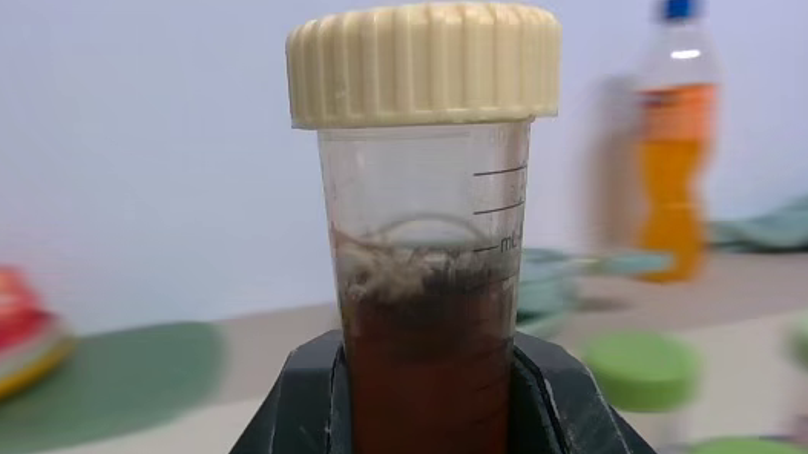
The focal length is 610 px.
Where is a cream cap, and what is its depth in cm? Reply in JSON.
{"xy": [419, 63], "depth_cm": 6.4}
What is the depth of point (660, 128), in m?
0.520
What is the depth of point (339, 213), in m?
0.077
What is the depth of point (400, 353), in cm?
7.6
